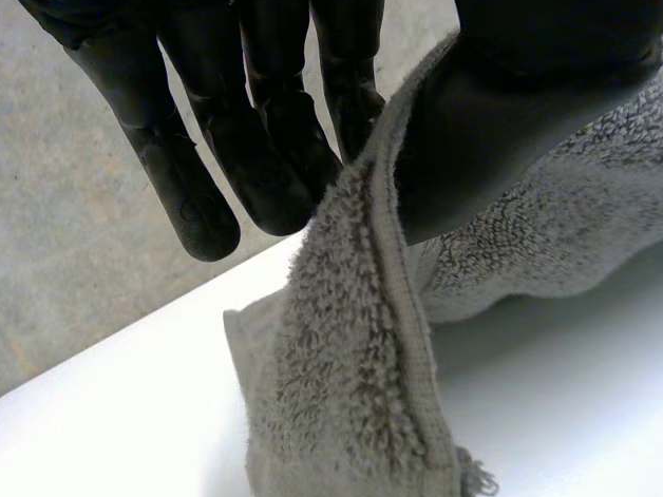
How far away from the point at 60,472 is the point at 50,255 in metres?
0.263

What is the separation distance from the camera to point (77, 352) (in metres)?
0.532

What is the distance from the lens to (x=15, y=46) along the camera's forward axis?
0.452 metres

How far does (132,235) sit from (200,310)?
0.441ft

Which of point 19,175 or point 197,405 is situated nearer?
point 197,405

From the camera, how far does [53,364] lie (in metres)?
0.522

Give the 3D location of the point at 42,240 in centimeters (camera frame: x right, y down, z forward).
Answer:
(-34.6, -1.0, 49.5)

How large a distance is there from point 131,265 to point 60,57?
254 millimetres

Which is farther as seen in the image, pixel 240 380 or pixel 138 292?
pixel 138 292

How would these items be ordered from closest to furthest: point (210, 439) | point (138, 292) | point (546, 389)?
1. point (546, 389)
2. point (210, 439)
3. point (138, 292)

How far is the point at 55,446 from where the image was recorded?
14.88 inches

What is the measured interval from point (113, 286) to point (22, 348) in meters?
0.125

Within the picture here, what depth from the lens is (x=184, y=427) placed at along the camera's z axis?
13.30 inches

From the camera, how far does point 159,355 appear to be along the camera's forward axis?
456 mm

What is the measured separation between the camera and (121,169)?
0.517 m

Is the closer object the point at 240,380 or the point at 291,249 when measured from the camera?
the point at 240,380

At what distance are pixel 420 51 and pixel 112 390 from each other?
644mm

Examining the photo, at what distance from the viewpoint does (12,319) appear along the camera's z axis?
0.496 m

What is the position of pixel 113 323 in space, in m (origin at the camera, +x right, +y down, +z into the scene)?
(-0.287, 0.099, 0.545)

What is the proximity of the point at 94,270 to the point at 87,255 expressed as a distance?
2.1 cm

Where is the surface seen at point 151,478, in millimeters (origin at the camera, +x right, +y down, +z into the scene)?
(-132, 169, 302)

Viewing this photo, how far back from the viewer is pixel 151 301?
561 mm

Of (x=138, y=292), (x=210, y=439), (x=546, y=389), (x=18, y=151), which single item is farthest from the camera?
(x=138, y=292)
